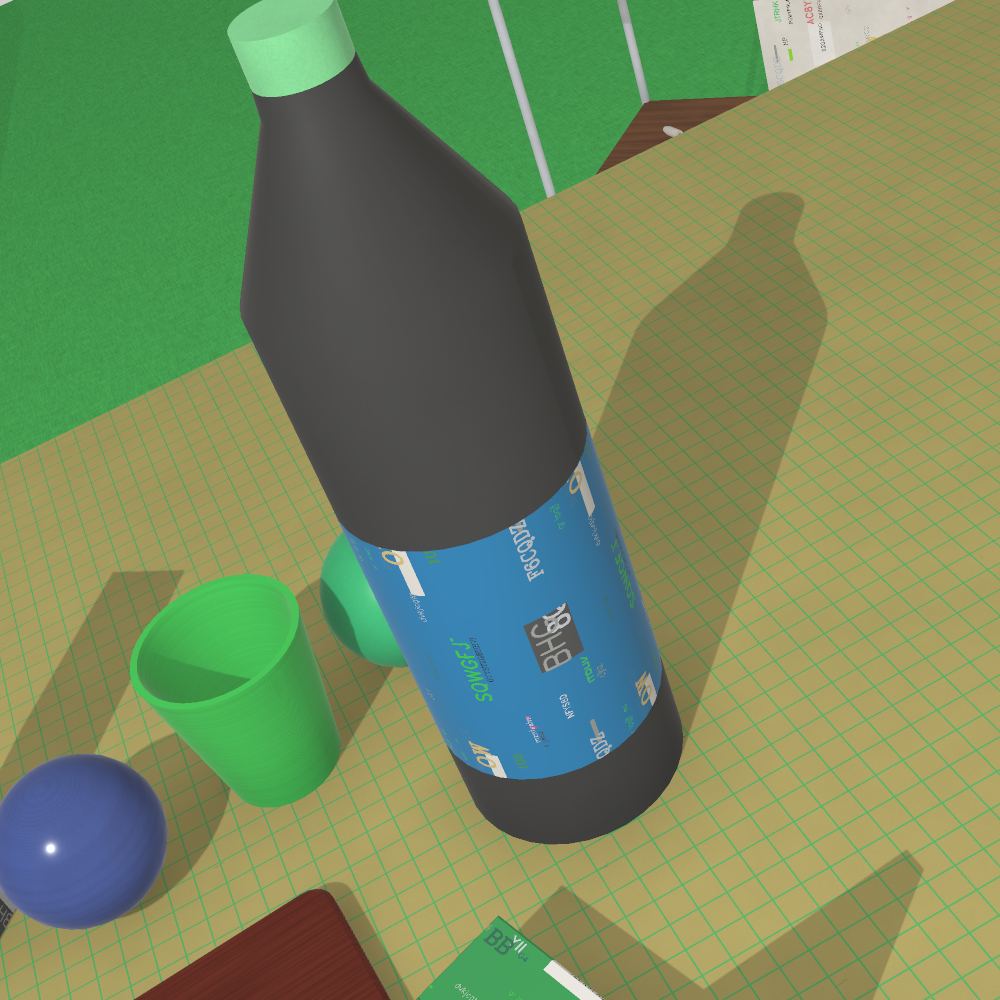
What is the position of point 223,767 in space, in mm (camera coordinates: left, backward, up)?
(109, -585, -106)

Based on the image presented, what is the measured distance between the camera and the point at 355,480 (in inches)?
17.44

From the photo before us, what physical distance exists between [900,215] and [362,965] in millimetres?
492

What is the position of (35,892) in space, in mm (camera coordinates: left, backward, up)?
(171, -546, -145)

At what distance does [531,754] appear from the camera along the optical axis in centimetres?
51.7

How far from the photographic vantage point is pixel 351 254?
399mm

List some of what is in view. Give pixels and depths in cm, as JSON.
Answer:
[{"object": "bottle", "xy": [448, 437], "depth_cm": 42.6}]

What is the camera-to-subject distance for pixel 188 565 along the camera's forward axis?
0.741 metres

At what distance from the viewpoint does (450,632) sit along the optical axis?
0.479 meters

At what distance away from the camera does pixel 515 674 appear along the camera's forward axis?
49.0 centimetres

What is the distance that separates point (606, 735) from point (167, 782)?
0.216 m

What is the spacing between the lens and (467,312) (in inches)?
16.06

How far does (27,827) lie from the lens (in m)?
0.546

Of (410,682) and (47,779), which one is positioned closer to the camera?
(47,779)

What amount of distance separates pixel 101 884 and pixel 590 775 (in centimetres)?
18.6

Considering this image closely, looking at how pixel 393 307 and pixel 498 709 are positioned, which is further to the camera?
pixel 498 709

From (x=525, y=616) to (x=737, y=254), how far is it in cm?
39.5

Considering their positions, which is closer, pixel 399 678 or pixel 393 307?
pixel 393 307
